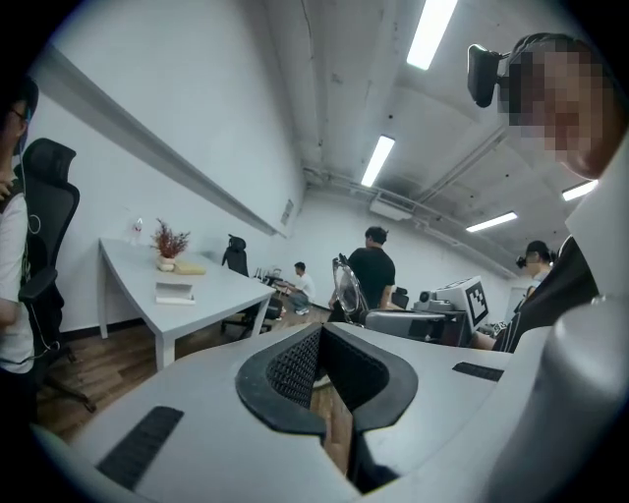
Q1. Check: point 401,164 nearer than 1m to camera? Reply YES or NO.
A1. NO

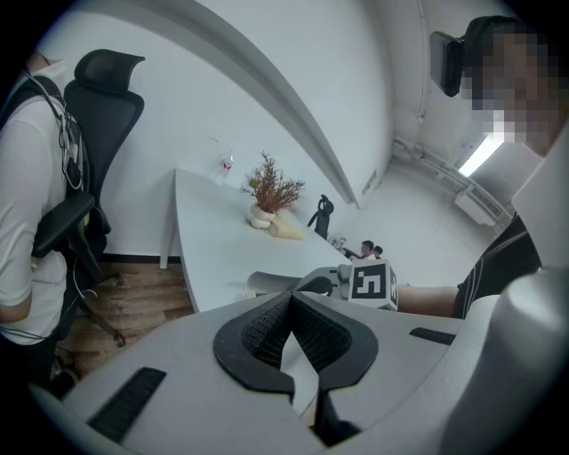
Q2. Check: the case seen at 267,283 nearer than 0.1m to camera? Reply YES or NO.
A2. NO

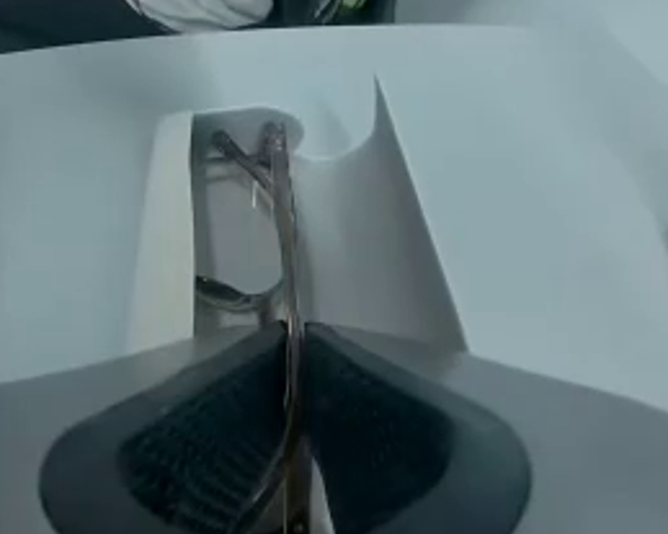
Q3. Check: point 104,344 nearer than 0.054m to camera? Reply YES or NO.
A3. NO

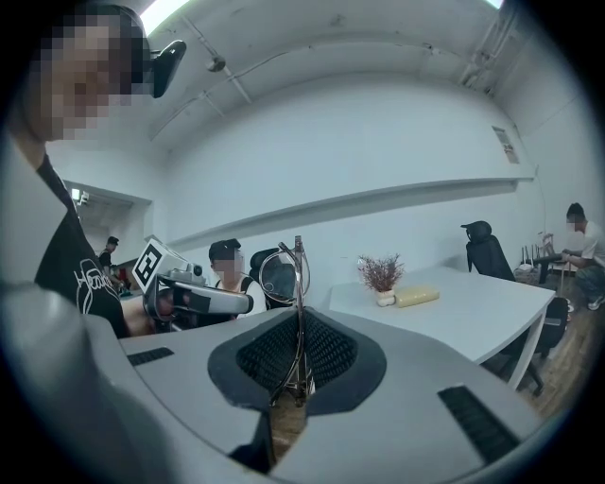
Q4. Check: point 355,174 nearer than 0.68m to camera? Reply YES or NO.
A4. NO

